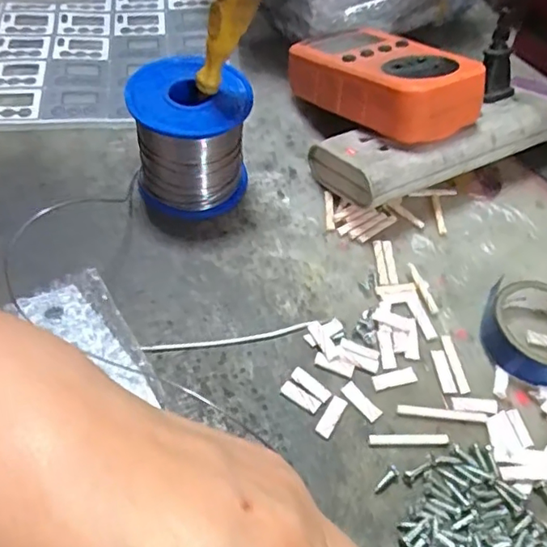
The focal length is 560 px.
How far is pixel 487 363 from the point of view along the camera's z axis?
0.28 meters

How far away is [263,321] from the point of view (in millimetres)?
288

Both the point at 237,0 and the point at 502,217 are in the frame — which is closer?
the point at 237,0

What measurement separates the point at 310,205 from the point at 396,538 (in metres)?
0.19

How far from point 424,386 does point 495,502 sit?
0.06 m

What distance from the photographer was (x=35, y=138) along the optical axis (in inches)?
14.12

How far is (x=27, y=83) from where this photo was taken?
38.3 cm

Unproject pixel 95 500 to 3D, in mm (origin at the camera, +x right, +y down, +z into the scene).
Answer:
(-41, 52, 129)

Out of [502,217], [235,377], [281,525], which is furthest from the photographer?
[502,217]

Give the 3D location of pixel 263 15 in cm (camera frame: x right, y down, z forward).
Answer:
(-0.8, -20.4, 44.6)

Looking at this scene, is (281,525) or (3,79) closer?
(281,525)

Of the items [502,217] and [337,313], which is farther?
[502,217]

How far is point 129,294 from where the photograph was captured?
291 millimetres

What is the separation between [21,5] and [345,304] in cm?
35.5

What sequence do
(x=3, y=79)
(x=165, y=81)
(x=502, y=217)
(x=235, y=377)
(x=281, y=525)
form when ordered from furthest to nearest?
1. (x=3, y=79)
2. (x=502, y=217)
3. (x=165, y=81)
4. (x=235, y=377)
5. (x=281, y=525)

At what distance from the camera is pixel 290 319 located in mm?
292

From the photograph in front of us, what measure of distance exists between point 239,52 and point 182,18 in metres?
0.07

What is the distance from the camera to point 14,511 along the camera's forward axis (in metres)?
0.13

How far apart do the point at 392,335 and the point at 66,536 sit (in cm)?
19.7

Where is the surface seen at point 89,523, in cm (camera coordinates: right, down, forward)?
(-4.1, 5.6, 12.5)

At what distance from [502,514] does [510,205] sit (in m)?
0.19

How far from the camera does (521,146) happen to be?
1.162ft

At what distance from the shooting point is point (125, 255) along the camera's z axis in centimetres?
31.1
